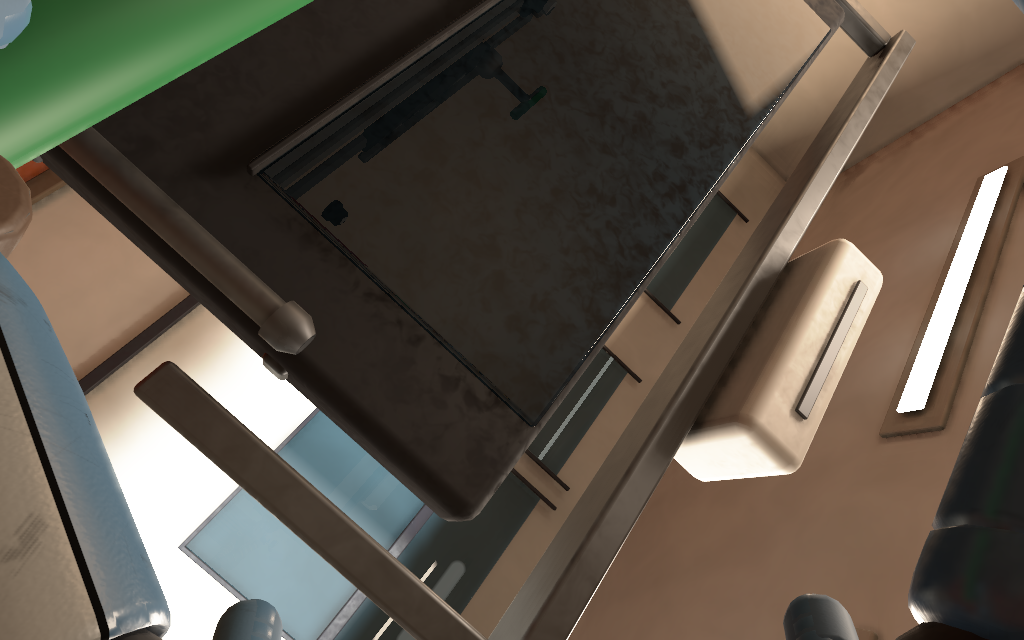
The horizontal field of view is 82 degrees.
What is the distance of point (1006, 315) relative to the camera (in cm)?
200.6

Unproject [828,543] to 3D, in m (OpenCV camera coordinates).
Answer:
(1.009, 0.712, 1.884)

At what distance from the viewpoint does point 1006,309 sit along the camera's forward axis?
202.7 centimetres

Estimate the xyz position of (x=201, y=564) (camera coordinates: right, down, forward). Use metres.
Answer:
(-1.314, 1.035, 2.501)

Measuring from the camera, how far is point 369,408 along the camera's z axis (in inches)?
32.88

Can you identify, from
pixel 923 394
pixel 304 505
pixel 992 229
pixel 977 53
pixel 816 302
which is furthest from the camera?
pixel 977 53

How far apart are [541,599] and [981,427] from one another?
0.903 metres

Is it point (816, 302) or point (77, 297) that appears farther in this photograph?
point (77, 297)

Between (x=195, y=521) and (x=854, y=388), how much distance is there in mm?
2833

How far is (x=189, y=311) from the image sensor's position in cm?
278.6

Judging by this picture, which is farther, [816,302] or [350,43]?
[816,302]

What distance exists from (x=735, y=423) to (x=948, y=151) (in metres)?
3.274

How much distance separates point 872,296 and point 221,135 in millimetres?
1184

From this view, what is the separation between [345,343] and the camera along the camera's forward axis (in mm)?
850

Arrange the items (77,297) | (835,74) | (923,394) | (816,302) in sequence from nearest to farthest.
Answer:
(816,302), (923,394), (77,297), (835,74)

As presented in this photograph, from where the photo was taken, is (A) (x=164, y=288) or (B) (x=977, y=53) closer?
(A) (x=164, y=288)

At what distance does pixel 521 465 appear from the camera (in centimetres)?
321.3

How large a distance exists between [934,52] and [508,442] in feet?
13.488

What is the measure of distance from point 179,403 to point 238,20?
725mm

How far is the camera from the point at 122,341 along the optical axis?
2.694 m

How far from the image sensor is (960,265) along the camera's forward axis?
233.6 centimetres

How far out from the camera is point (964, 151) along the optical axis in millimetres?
3122

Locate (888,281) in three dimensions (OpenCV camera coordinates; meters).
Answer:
(1.759, -0.180, 2.762)
